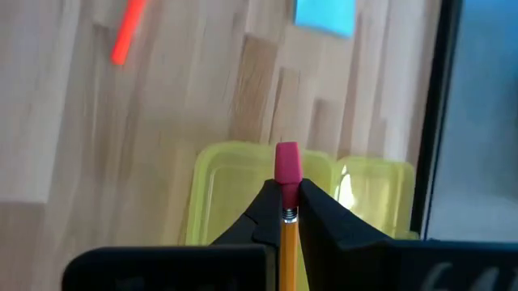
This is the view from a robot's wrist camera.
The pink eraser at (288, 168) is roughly 0.4 in across.
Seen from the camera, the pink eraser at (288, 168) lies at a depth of 4.1 in.
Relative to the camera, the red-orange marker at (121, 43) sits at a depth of 8.2 in.
